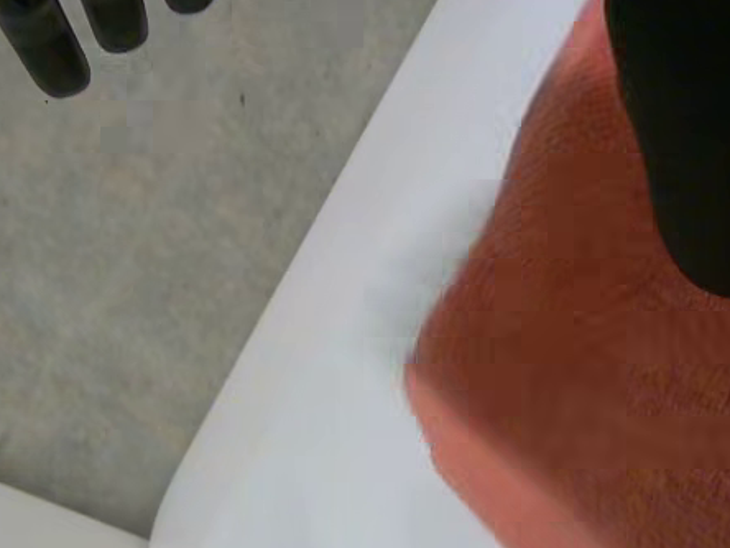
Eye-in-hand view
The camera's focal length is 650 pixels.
> The spot at pixel <68, 298> — depth?
roughly 49 cm
> Say how far the spot at pixel <268, 239> is from the spot at pixel <61, 209>.
roughly 16 cm
> How far is the spot at pixel <61, 209> from me, looking through this camera?
roughly 48 cm
> What depth would a depth sensor at the camera report for the spot at pixel <135, 282>?
roughly 51 cm
> For this image, determine the depth of the spot at pixel <157, 264>.
roughly 51 cm
> What's the distance to the spot at pixel <268, 239> from the camera position?
roughly 53 cm
> Now find how far the spot at pixel <68, 298> is from the spot at pixel <254, 196>.
roughly 17 cm
> Give me the range from the camera to the spot at pixel <216, 101>.
roughly 50 cm
